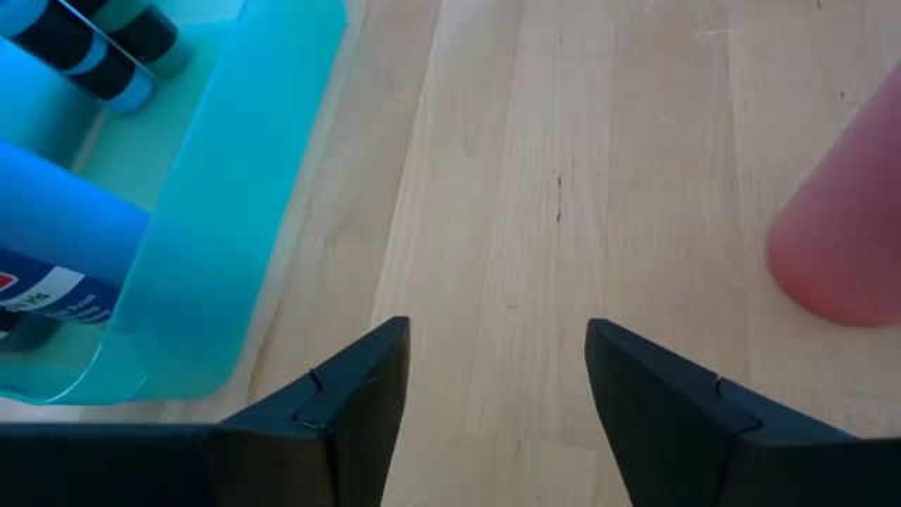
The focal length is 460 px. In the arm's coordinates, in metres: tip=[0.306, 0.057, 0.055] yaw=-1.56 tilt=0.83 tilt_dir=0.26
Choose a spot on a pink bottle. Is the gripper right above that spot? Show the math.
Pink bottle: pixel (834, 241)
Where the gripper would land: (530, 384)
Offset right in the image: about 0.090 m
Offset up in the image: about 0.027 m
Image right, in the arm's axes = (cos(yaw), sin(yaw)) = (cos(-1.56), sin(-1.56)) = (0.011, -1.000)
Image up, in the arm's axes = (-sin(yaw), cos(yaw)) = (1.000, 0.011)
Move = offset right * image right + offset up * image up = 0.090 * (0.011, -1.000) + 0.027 * (1.000, 0.011) = (0.028, -0.090) m
New position = tip + move = (0.306, 0.057) + (0.028, -0.090) = (0.334, -0.033) m
Distance to move = sqrt(0.028^2 + (-0.090)^2) = 0.094 m
Lined up (within 0.02 m)? 0.094 >= 0.02, so no
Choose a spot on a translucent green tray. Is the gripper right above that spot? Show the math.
Translucent green tray: pixel (199, 157)
Where the gripper would land: (530, 384)
Offset right in the image: about -0.108 m
Offset up in the image: about 0.078 m
Image right, in the arm's axes = (cos(yaw), sin(yaw)) = (cos(-1.56), sin(-1.56)) = (0.011, -1.000)
Image up, in the arm's axes = (-sin(yaw), cos(yaw)) = (1.000, 0.011)
Move = offset right * image right + offset up * image up = -0.108 * (0.011, -1.000) + 0.078 * (1.000, 0.011) = (0.077, 0.109) m
New position = tip + move = (0.306, 0.057) + (0.077, 0.109) = (0.383, 0.166) m
Distance to move = sqrt(0.077^2 + 0.109^2) = 0.133 m
Lined up (within 0.02 m)? 0.133 >= 0.02, so no
